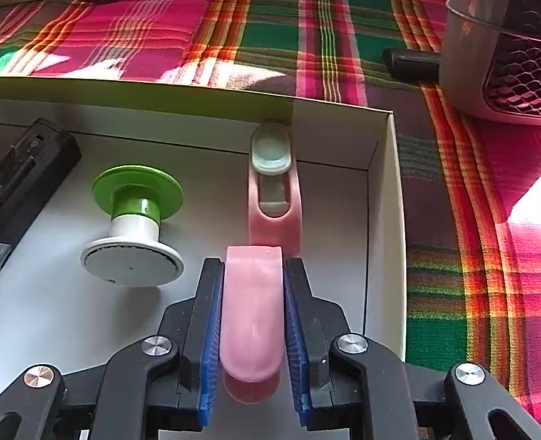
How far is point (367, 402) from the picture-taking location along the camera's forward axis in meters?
0.07

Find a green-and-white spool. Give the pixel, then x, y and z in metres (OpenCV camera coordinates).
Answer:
(134, 221), at (-0.043, 0.001, 0.118)

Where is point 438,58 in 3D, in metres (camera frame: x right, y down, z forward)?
(0.107, -0.097, 0.210)

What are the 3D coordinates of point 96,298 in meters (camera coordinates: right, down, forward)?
(-0.063, 0.030, 0.129)

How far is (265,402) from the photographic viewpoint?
0.12 meters

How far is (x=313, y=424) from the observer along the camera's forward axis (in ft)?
0.23

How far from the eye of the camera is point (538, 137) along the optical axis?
0.19 metres

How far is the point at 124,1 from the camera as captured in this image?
25.6 cm

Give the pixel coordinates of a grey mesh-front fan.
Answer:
[540, 5]

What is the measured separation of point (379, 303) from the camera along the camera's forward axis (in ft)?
0.39

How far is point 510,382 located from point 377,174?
0.10 metres

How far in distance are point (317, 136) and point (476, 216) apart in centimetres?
8.2

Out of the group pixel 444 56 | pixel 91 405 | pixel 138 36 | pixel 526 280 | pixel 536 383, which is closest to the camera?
pixel 91 405

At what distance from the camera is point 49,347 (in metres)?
0.12

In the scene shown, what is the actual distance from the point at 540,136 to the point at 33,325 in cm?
27.9

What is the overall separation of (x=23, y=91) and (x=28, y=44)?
110 mm

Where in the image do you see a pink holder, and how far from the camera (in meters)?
(273, 187), 0.134 meters

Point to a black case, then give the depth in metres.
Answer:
(26,187), 0.132 metres

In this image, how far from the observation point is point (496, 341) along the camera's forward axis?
0.413 feet

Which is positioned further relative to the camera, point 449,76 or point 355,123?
point 449,76

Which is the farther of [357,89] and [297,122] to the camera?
[357,89]
